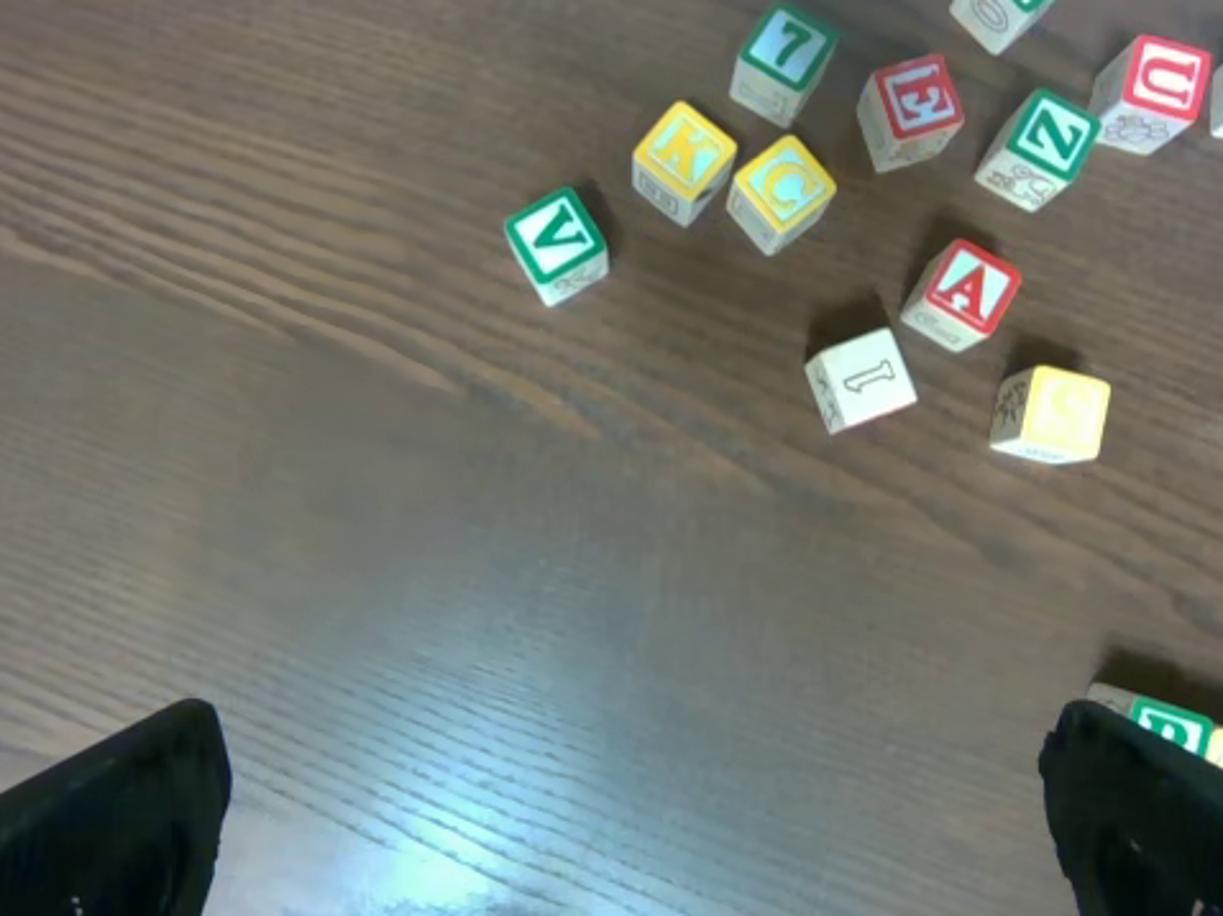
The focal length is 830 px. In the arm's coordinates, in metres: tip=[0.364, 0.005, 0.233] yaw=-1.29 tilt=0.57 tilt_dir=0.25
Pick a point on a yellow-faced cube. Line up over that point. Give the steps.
Yellow-faced cube: pixel (686, 149)
Where the gripper would land: (612, 607)
Error right in the image: about 0.026 m
Error up in the image: about 0.177 m
Image right, in the arm's axes = (cos(yaw), sin(yaw)) = (cos(-1.29), sin(-1.29)) = (0.277, -0.961)
Image up, in the arm's axes = (-sin(yaw), cos(yaw)) = (0.961, 0.277)
Move = error right * image right + error up * image up = 0.026 * (0.277, -0.961) + 0.177 * (0.961, 0.277) = (0.177, 0.024) m
Target = tip + move = (0.364, 0.005) + (0.177, 0.024) = (0.541, 0.029) m
Distance to move = sqrt(0.177^2 + 0.024^2) = 0.179 m
Lined up already (within 0.02 m)? 0.179 >= 0.02, so no
